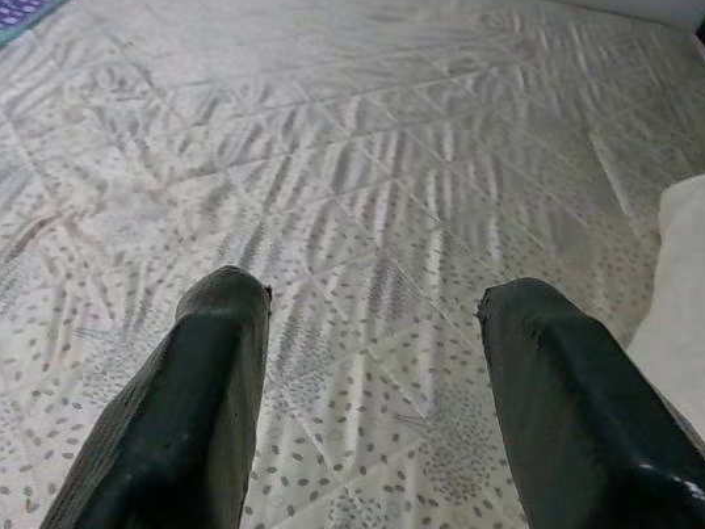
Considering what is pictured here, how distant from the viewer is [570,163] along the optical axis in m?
0.806

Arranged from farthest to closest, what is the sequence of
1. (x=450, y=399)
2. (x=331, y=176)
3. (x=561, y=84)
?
(x=561, y=84) → (x=331, y=176) → (x=450, y=399)

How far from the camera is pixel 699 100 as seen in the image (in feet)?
3.310

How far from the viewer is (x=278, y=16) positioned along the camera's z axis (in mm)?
947

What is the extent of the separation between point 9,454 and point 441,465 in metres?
0.345

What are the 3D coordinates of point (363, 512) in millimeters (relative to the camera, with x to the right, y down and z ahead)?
(8, 196, 418)

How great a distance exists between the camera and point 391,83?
86.1cm

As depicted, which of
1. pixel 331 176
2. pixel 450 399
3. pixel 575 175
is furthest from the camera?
pixel 575 175

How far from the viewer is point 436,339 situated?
545mm

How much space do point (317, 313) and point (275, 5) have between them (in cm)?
68.3

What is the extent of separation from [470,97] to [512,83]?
10.8 cm

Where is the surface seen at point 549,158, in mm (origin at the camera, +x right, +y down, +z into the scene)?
(292, -157, 806)

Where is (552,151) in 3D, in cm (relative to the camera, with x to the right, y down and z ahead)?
(30.0, -16.9, 81.8)

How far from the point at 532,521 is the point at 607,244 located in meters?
0.687

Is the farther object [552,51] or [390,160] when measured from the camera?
[552,51]

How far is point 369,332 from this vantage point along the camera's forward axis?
0.534 metres

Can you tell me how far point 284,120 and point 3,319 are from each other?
1.415 feet

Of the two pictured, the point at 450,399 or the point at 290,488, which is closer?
the point at 290,488

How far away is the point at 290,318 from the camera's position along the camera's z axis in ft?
1.733

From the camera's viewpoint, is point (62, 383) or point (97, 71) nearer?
point (62, 383)

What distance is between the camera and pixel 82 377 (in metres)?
0.450

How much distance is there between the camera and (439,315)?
0.566m

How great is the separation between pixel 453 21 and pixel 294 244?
0.700 metres
